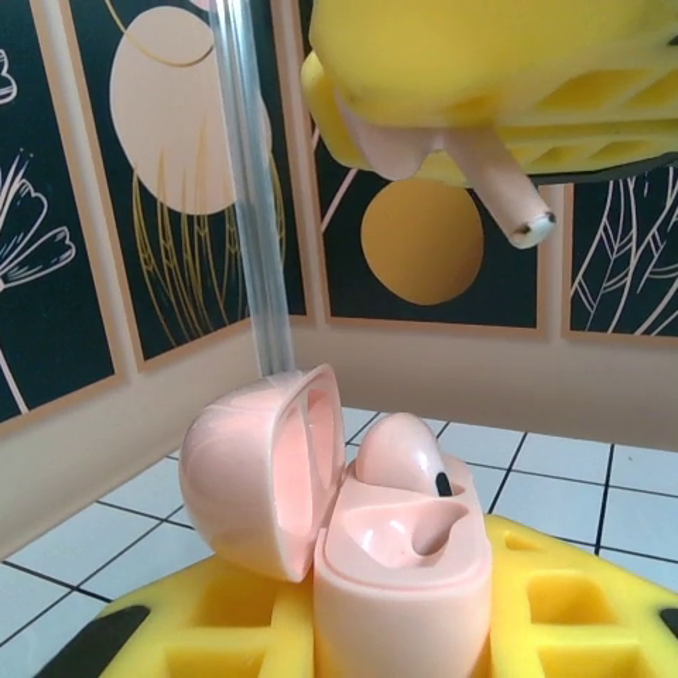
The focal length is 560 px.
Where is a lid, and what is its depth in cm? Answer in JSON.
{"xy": [252, 473], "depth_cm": 6.6}
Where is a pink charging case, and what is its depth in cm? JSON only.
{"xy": [399, 581], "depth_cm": 6.3}
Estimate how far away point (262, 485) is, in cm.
6.6
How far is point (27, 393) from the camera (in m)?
0.555
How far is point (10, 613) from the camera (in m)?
0.446
